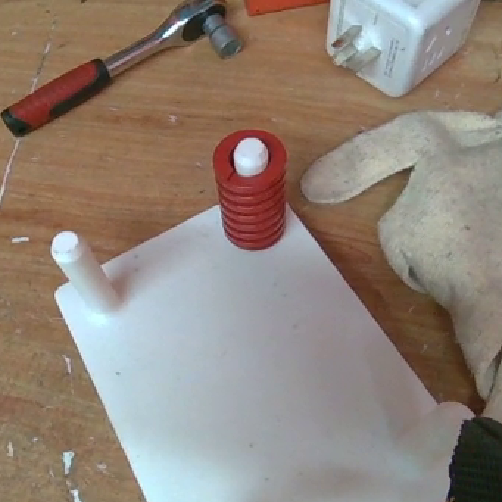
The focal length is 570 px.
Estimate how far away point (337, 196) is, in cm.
28.4
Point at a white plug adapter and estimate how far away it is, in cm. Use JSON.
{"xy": [405, 3], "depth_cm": 27.4}
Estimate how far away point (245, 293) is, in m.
0.260
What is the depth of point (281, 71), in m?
0.339
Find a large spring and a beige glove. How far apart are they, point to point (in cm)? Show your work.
Large spring: pixel (248, 156), depth ≈ 22.4 cm
Beige glove: pixel (490, 230), depth ≈ 24.7 cm
Difference in the image plane ≈ 11.2 cm
Depth difference = 24.7 − 22.4 = 2.3 cm
Total distance = √(difference in the image plane² + depth difference²) = √(11.2² + 2.3²) = 11.4 cm
